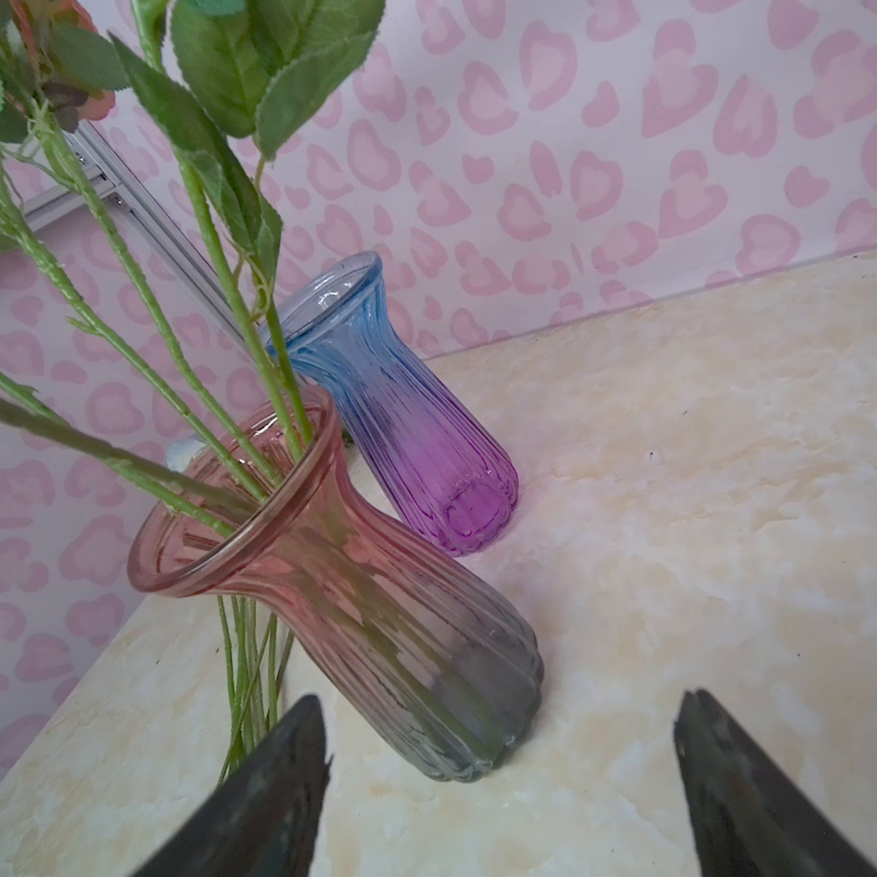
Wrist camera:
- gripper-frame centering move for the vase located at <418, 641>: 40 mm to the left, then 100 mm down
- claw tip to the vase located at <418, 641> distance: 155 mm
